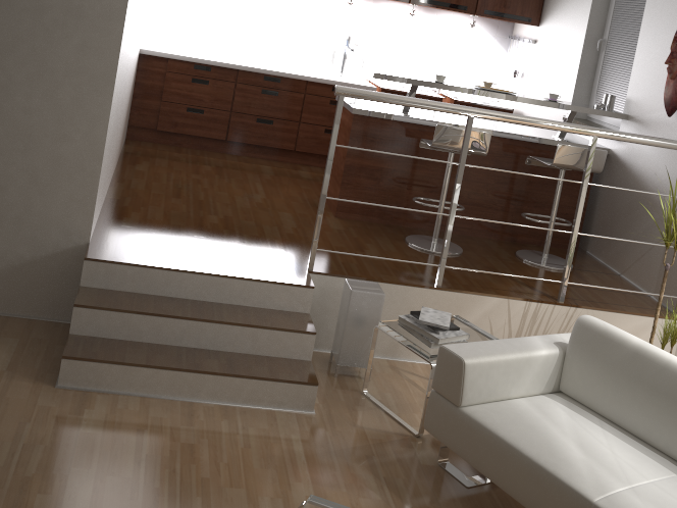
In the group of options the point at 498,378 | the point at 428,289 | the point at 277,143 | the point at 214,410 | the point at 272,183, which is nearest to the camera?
the point at 498,378

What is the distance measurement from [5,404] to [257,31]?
4.96 metres

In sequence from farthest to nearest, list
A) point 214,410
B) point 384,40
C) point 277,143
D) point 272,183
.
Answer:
point 384,40 > point 277,143 > point 272,183 > point 214,410

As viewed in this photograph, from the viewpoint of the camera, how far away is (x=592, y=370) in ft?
13.7

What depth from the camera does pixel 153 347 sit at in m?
4.50

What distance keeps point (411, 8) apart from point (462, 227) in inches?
109

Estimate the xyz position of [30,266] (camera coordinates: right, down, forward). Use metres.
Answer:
(-1.64, 0.07, 4.83)

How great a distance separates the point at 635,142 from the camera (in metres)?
5.22

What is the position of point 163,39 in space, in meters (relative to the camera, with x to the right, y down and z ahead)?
(-1.62, -1.95, 8.01)

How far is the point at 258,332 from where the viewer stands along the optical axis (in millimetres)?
4623

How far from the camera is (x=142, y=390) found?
171 inches

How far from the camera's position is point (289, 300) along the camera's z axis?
487 centimetres

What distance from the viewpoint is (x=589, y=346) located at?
13.8ft

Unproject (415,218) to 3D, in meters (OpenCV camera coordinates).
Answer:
(0.55, -0.25, 6.49)

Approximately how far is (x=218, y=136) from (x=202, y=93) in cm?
41

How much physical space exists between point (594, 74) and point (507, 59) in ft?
4.80

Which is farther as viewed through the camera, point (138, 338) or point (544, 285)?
point (544, 285)

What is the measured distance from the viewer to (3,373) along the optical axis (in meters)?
4.28

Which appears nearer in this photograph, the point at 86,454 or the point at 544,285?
the point at 86,454

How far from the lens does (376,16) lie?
828cm

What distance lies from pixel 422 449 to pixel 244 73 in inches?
165

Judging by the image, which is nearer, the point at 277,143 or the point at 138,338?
the point at 138,338

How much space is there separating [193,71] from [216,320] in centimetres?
357
